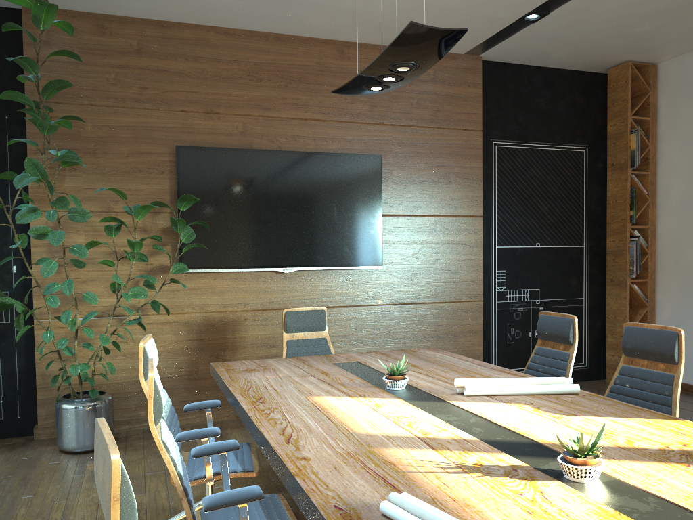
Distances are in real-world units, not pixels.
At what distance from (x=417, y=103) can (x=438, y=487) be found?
5.12 meters

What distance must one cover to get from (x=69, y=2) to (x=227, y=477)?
435 cm

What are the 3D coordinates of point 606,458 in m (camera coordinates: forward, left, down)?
(2.15, -0.93, 0.61)

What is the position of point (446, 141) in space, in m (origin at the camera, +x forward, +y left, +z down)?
(6.44, -1.07, -1.57)

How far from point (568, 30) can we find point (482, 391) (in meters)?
4.32

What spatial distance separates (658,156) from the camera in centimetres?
691

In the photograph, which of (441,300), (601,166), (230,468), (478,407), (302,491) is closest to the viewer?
(302,491)

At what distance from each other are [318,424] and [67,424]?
3.00m

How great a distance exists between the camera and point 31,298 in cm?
527

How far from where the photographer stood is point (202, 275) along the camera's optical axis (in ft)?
18.5

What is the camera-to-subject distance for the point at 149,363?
2380mm

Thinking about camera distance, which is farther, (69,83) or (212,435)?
(69,83)

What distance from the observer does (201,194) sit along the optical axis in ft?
18.2

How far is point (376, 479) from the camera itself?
1981 mm

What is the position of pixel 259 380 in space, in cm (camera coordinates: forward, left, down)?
(365, 53, 56)

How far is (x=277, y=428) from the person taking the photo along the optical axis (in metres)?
2.59

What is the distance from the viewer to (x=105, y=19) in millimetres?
5285

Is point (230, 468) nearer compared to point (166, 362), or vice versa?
point (230, 468)

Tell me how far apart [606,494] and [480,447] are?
1.78 ft

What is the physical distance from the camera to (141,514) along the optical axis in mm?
3631

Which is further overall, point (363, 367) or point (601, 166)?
point (601, 166)

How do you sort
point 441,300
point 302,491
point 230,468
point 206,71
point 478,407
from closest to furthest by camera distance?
point 302,491, point 478,407, point 230,468, point 206,71, point 441,300

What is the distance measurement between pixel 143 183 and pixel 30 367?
191 centimetres
